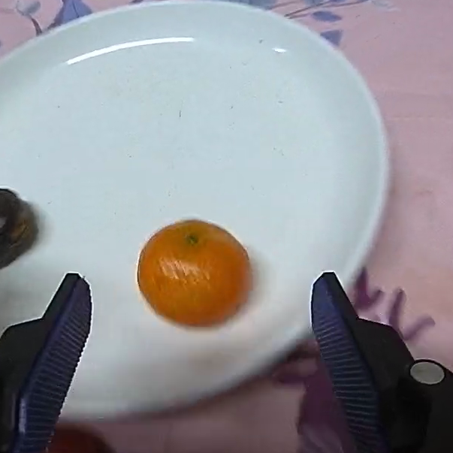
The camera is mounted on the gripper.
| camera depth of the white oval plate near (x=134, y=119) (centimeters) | 26.6 |
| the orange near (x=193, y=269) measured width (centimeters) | 4.2 |
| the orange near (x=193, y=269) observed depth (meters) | 0.162 |
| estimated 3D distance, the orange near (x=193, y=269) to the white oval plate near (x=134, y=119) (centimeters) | 12.7 |
